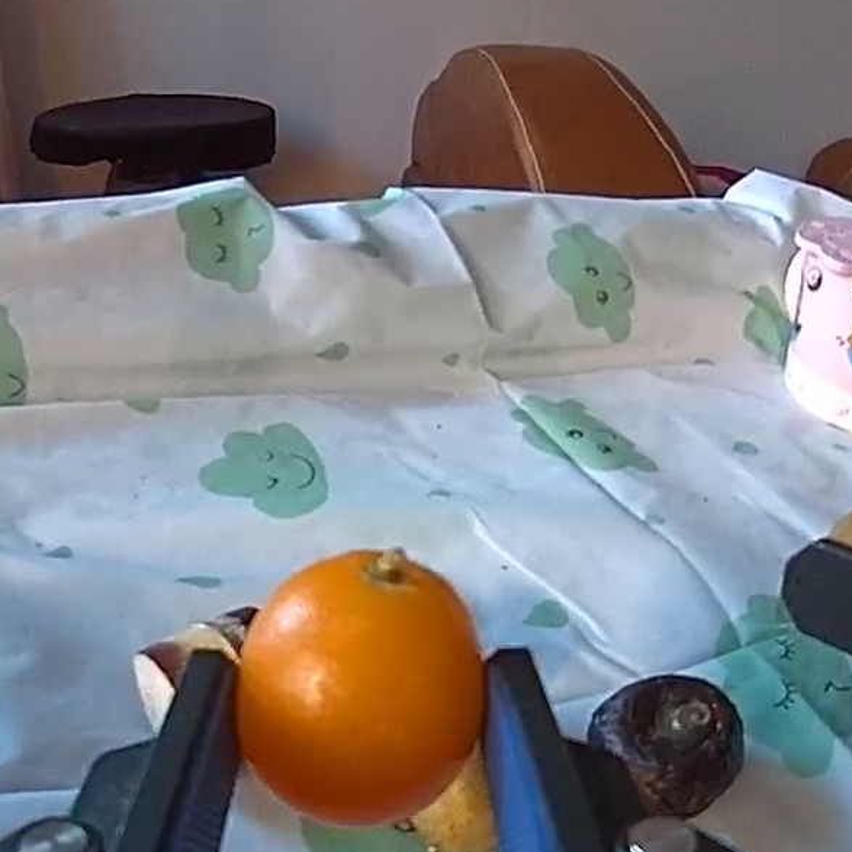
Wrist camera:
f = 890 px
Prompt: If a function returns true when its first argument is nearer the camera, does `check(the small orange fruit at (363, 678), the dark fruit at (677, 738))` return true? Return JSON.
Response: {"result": "yes"}

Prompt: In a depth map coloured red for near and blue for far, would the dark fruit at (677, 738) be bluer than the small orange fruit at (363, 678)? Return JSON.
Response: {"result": "yes"}

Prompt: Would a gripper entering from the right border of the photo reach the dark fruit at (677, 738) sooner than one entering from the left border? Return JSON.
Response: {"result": "yes"}

